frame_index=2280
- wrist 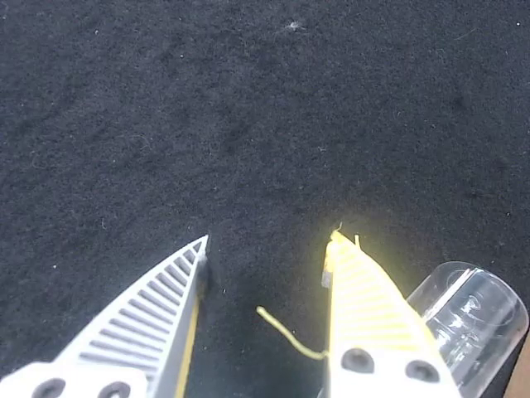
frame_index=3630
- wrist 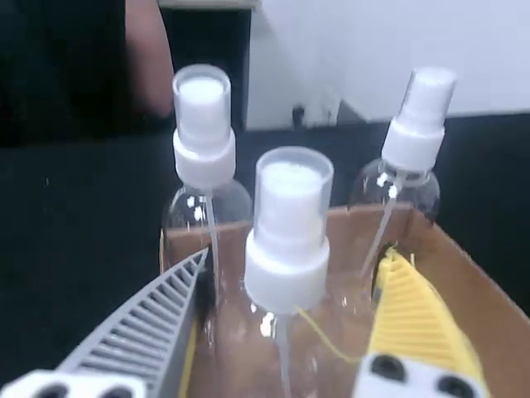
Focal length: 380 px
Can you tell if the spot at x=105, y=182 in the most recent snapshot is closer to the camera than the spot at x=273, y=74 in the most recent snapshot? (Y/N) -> Y.
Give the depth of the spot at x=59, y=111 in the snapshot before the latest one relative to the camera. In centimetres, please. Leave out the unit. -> 18.3
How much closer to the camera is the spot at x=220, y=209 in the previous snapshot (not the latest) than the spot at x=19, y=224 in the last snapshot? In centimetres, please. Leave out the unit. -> 11.3
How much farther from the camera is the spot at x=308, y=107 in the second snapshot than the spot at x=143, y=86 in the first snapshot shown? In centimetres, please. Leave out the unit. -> 160.7
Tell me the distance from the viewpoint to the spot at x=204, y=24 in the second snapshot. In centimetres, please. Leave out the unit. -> 156.1
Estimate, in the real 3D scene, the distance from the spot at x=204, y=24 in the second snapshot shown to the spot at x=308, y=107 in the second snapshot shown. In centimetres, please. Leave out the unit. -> 59.6
